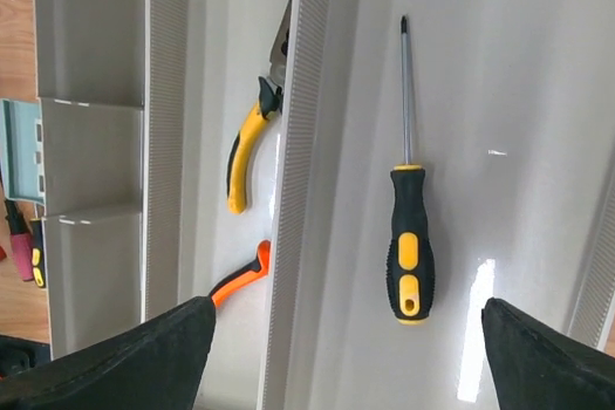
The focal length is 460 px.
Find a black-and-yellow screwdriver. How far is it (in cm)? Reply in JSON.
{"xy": [410, 267], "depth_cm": 23.5}
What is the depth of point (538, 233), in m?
0.242
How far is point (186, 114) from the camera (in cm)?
32.6
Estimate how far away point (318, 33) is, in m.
0.220
